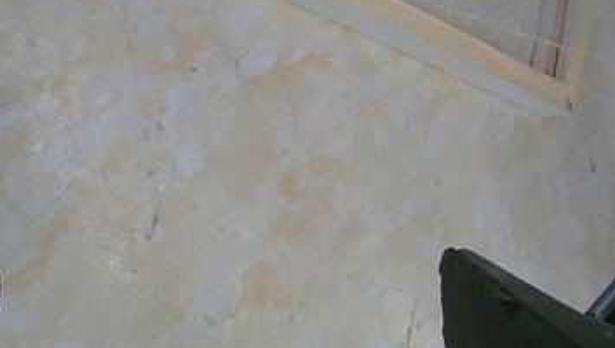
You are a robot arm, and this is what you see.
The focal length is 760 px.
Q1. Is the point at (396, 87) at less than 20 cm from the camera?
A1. nope

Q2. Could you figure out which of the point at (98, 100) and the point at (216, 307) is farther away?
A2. the point at (216, 307)

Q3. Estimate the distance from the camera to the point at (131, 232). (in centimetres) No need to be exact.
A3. about 30 cm

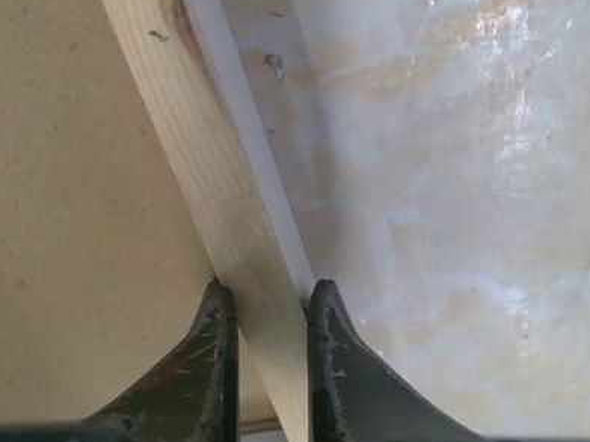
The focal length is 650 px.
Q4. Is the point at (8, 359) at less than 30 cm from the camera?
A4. yep

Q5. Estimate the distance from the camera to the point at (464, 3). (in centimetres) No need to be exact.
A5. about 12 cm

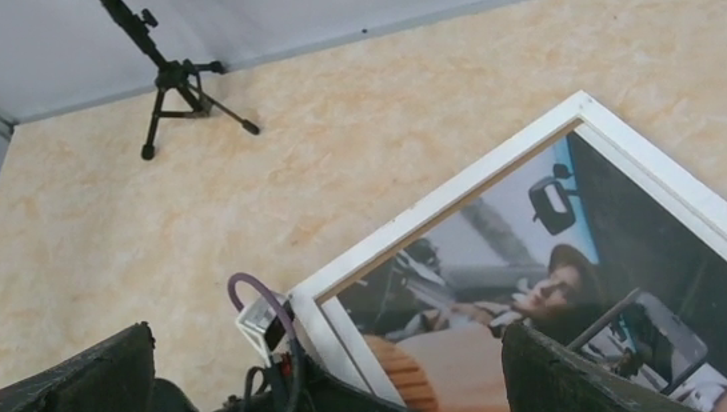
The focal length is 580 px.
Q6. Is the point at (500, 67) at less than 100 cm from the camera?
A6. yep

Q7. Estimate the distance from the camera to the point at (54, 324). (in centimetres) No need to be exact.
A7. about 70 cm

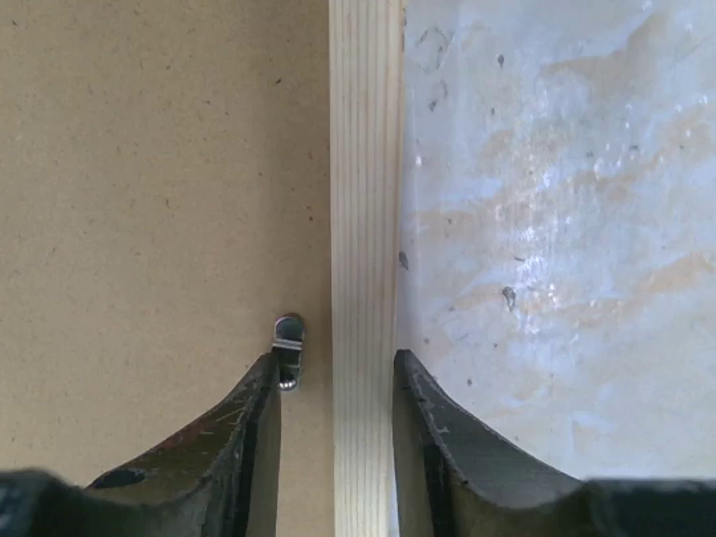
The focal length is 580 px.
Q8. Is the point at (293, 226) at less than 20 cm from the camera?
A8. yep

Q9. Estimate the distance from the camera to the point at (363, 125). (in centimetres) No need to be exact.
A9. about 13 cm

